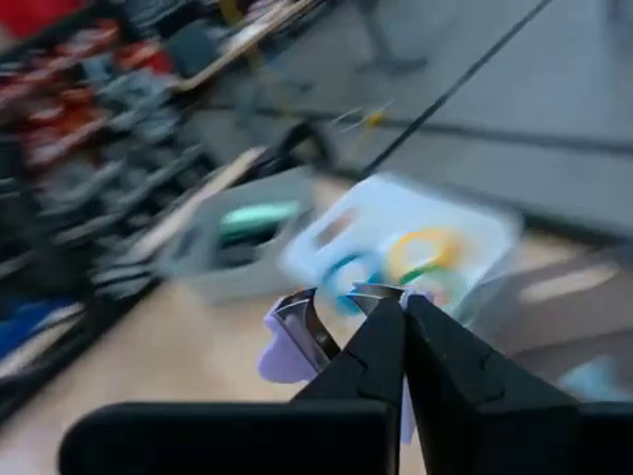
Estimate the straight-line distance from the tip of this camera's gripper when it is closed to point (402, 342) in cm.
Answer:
3.2

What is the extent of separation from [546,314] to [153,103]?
2.22 meters

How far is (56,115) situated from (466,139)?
1963 millimetres

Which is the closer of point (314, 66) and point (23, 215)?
point (23, 215)

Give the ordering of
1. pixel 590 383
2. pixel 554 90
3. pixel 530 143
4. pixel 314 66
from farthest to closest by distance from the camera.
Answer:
pixel 314 66 > pixel 554 90 > pixel 530 143 > pixel 590 383

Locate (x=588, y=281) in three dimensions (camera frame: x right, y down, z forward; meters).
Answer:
(0.229, 0.037, 0.336)

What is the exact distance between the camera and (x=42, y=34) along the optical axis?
1942 mm

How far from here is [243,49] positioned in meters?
2.28

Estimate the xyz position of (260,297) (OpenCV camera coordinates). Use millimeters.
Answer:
(-69, 75, 543)

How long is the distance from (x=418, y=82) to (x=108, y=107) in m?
1.91

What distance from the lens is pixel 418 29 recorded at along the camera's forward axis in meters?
3.55

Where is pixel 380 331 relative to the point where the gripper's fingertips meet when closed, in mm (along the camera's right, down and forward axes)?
(-9, -1, -27)

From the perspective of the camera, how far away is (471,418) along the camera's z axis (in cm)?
5.6

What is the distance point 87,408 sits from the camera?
55.8cm

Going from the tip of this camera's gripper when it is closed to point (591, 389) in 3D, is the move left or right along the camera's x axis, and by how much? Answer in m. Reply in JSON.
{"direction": "right", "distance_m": 0.158}

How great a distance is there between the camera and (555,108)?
1.96 metres

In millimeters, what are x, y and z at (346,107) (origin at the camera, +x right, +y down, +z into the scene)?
(227, -965, 3156)

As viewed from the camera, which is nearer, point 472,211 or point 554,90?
point 472,211

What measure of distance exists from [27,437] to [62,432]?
66 mm

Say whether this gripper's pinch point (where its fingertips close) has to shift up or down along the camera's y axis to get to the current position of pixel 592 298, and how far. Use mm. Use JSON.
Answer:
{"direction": "down", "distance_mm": 30}

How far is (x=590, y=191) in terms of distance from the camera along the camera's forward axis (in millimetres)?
1513

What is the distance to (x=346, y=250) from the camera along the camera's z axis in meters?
0.47

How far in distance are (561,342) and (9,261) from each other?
507 mm

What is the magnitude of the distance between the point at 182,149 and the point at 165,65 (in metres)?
0.42

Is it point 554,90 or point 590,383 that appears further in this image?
point 554,90

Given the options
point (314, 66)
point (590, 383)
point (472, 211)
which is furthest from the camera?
point (314, 66)

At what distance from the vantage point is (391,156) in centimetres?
239.0
